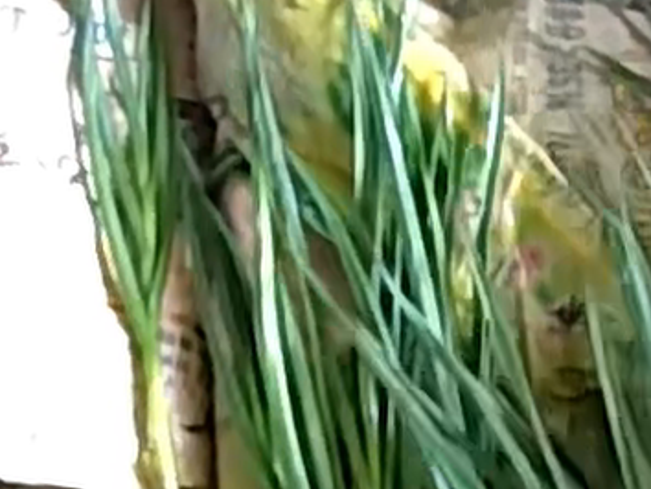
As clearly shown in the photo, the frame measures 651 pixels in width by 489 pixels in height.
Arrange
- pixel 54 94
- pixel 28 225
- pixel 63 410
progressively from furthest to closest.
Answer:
pixel 54 94 > pixel 28 225 > pixel 63 410

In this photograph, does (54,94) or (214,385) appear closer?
(214,385)

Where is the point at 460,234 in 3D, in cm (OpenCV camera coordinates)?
(6.4, -0.5, 66.3)

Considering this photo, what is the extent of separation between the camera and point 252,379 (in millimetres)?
636

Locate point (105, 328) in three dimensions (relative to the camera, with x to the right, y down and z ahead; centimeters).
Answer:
(-10.0, 3.8, 65.9)

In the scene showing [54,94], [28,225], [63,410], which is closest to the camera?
[63,410]

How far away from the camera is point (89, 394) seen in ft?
2.074

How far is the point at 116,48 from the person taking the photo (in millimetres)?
794

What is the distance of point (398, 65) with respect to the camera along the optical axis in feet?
2.373

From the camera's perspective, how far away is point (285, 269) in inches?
25.62

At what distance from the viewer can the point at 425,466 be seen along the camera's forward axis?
59.6 centimetres

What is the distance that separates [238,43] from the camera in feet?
2.451

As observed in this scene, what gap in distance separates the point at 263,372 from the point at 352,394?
0.040 meters

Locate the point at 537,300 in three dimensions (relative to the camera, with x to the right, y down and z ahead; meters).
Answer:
(0.097, 0.026, 0.642)

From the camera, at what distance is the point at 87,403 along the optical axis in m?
0.627

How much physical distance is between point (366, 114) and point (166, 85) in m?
0.144

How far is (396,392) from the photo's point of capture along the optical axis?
604 millimetres

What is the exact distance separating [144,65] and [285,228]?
17.8 cm

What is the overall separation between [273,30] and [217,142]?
0.219 ft

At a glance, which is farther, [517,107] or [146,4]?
[146,4]

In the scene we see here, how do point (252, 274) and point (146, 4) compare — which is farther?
point (146, 4)

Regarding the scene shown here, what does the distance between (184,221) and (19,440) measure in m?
0.158

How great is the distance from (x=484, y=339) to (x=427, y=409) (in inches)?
1.69
